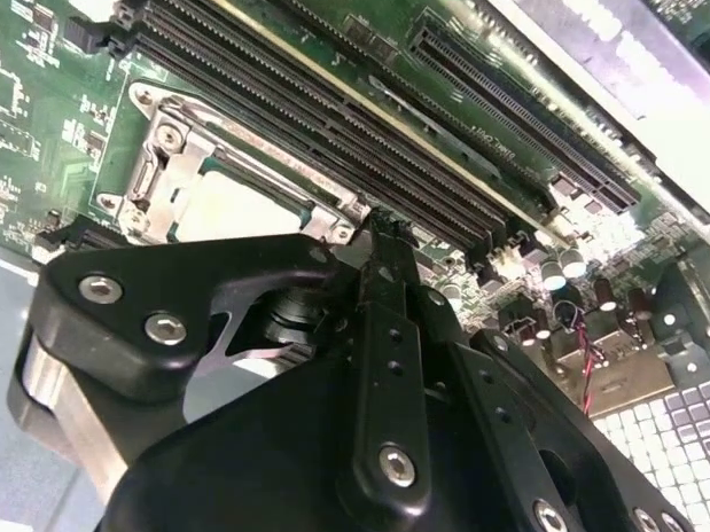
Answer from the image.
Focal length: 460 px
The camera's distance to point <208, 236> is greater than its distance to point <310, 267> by 7.1 centimeters.
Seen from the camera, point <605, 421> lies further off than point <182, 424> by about 11.9 centimeters.
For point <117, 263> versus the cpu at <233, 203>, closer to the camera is point <117, 263>.
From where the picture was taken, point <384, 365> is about 8.1 centimeters away.
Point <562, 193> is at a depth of 15.5 centimeters.
